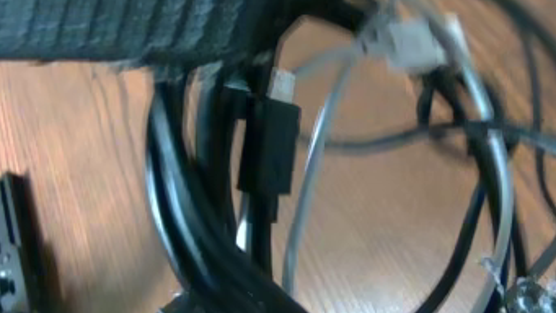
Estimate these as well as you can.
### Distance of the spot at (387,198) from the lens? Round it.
16 in from the camera.

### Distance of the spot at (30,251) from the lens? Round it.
22 in from the camera.

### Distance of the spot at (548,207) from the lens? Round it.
13 in from the camera.

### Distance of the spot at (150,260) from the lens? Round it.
19 in from the camera.

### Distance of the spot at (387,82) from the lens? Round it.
17 in from the camera.

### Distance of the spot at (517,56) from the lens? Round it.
15 in from the camera.

